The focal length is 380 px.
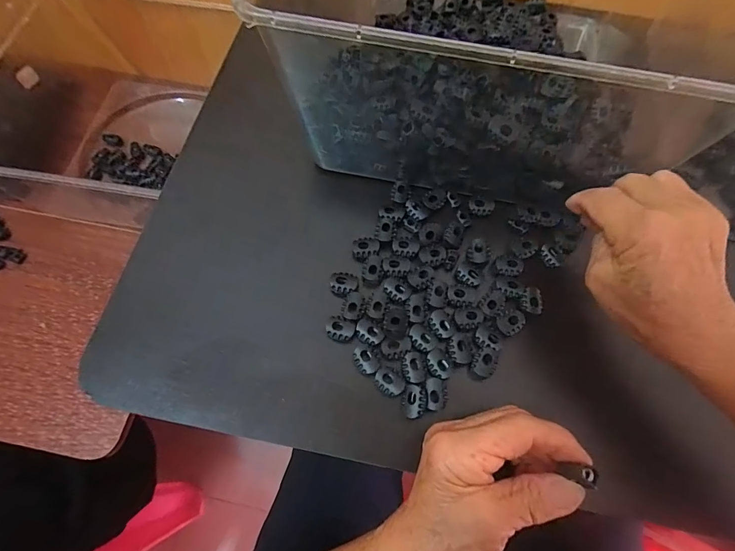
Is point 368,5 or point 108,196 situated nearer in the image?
point 368,5

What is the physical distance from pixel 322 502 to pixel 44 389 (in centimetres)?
37.1

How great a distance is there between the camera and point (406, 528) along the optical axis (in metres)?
0.202

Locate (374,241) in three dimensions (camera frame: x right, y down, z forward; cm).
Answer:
(0.6, -2.7, 30.4)

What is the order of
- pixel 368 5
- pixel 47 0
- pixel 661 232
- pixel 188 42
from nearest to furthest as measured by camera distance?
pixel 661 232
pixel 368 5
pixel 47 0
pixel 188 42

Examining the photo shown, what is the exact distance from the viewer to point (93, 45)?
0.627 metres

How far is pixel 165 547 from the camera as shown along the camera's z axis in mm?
816

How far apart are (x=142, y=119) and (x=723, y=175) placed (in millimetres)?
797

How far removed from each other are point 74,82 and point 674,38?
80.2 cm

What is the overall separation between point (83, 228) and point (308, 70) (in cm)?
43.2

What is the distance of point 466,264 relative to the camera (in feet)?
0.977

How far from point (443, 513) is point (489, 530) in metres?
0.022

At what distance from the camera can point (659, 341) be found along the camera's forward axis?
0.208 m

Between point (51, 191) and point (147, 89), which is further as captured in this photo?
point (147, 89)

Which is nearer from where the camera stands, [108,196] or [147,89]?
[108,196]

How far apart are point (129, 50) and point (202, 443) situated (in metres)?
0.793

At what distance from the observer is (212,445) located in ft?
2.937

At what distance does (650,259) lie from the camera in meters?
0.203

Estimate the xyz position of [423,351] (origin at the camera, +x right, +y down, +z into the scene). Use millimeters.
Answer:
(40, 54, 271)

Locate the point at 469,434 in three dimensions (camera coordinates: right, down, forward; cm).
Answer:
(5.4, 8.5, 20.0)

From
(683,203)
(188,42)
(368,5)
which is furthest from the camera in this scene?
(188,42)

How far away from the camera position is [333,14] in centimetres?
43.8

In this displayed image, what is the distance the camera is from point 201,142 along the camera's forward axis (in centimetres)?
34.9
